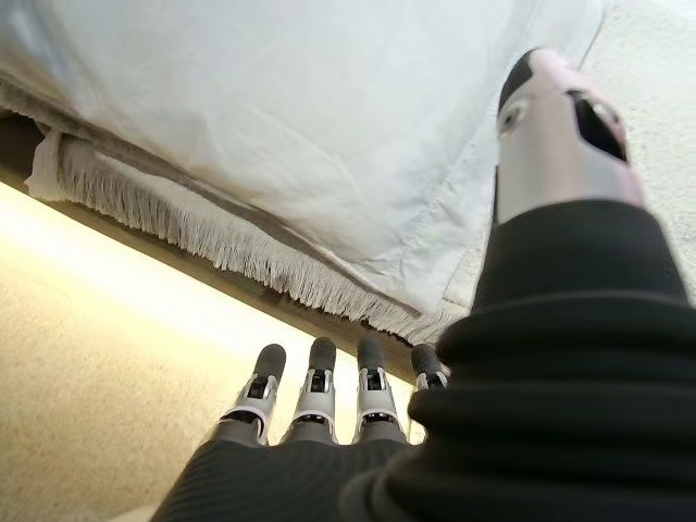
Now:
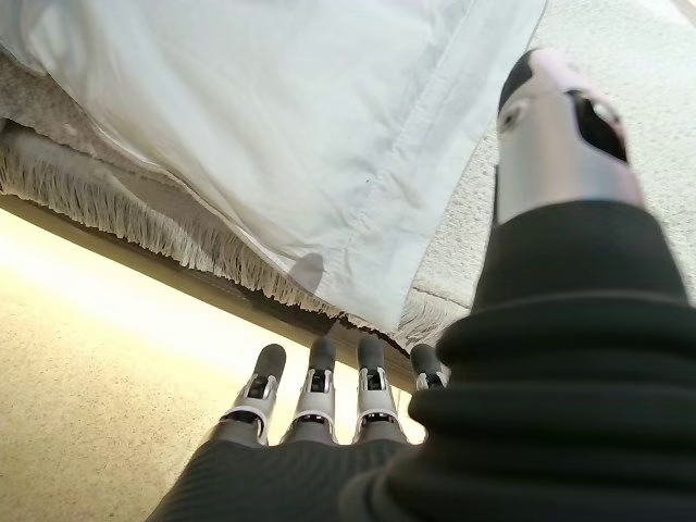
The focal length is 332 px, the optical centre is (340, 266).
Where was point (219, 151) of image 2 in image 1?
[253, 163]
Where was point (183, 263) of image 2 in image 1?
[216, 264]
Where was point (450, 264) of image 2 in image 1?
[470, 274]
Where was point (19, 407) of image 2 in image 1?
[65, 387]
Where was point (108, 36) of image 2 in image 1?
[155, 55]
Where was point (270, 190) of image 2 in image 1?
[299, 200]
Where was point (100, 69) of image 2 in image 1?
[148, 86]
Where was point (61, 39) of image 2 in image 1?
[113, 58]
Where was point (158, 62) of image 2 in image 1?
[200, 80]
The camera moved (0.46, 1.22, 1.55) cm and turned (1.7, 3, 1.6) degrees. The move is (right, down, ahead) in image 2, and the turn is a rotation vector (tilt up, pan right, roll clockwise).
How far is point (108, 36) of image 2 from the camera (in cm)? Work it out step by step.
Match in image 1: (155, 55)
Lens distortion: small
Corrected for the turn = (155, 55) rotated by (-1.7, -3, -1.6) degrees = (129, 68)
Shift in y = 68 - 36 = 32 px
Pixels from centre = 68 - 266 = -198 px
Depth = (focal length · move down - pixels from centre · move ahead) / shift = (332 · 1.22 - (-198) · 1.55) / 32 = (405.04 - (-306.9)) / 32 = 711.94 / 32 = 22.2 cm
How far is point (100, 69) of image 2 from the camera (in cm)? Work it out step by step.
Match in image 1: (148, 86)
Lens distortion: small
Corrected for the turn = (148, 86) rotated by (-1.7, -3, -1.6) degrees = (122, 99)
Shift in y = 99 - 69 = 30 px
Pixels from centre = 99 - 266 = -167 px
Depth = (focal length · move down - pixels from centre · move ahead) / shift = (332 · 1.22 - (-167) · 1.55) / 30 = (405.04 - (-258.85)) / 30 = 663.89 / 30 = 22.1 cm
